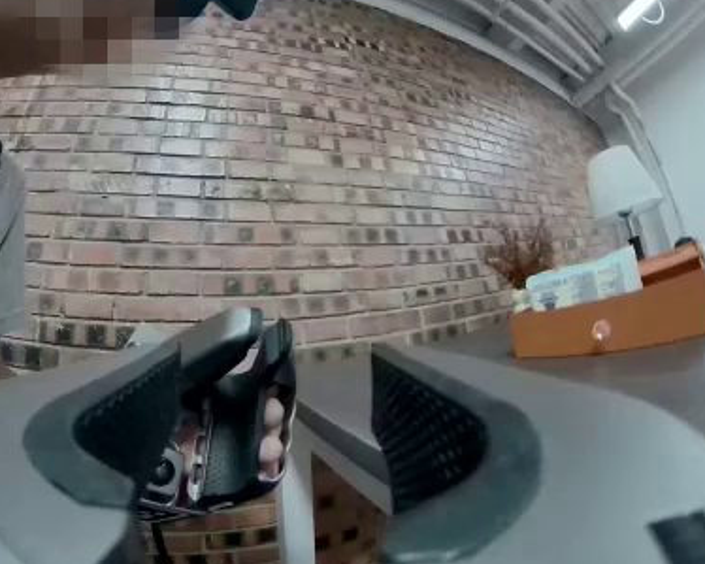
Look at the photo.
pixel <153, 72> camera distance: 520 millimeters
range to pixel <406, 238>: 839 millimeters
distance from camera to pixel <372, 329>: 739 millimeters
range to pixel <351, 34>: 939 millimeters
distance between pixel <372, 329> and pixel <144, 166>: 685 millimeters
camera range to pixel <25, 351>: 345 millimeters
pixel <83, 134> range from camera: 423 millimeters
